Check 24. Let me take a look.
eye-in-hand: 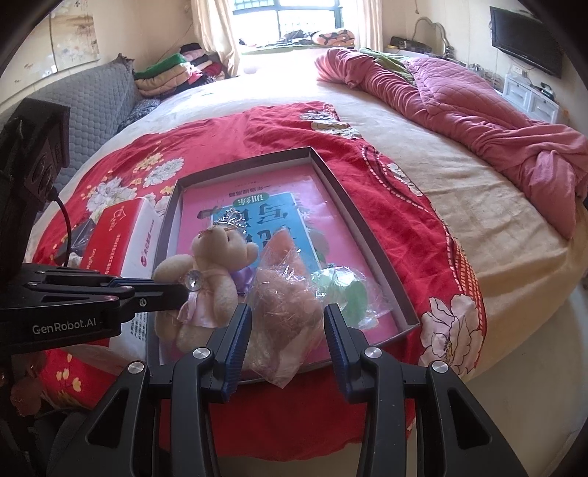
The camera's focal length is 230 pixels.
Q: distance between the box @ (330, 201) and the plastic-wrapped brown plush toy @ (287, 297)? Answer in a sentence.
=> The Euclidean distance from the box @ (330, 201) to the plastic-wrapped brown plush toy @ (287, 297) measures 203 mm.
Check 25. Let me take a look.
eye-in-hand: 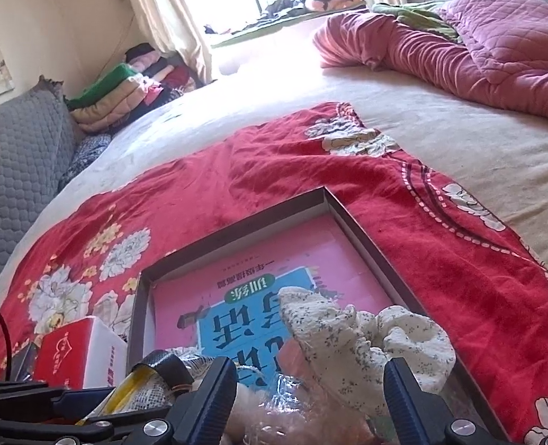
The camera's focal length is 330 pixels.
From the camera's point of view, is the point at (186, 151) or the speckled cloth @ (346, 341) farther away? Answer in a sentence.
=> Comparing how far the speckled cloth @ (346, 341) and the point at (186, 151) are from the camera, the farther is the point at (186, 151).
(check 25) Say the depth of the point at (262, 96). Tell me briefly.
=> The depth of the point at (262, 96) is 964 mm.
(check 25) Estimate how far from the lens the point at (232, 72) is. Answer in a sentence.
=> The point at (232, 72) has a depth from the camera of 2646 mm.
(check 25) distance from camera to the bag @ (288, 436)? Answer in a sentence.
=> Seen from the camera, the bag @ (288, 436) lies at a depth of 122 mm.
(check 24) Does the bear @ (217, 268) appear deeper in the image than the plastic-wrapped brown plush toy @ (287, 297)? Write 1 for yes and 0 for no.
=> 1
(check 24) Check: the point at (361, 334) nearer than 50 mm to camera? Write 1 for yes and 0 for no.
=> 0
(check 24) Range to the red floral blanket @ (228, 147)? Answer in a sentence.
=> The red floral blanket @ (228, 147) appears at a camera distance of 440 mm.
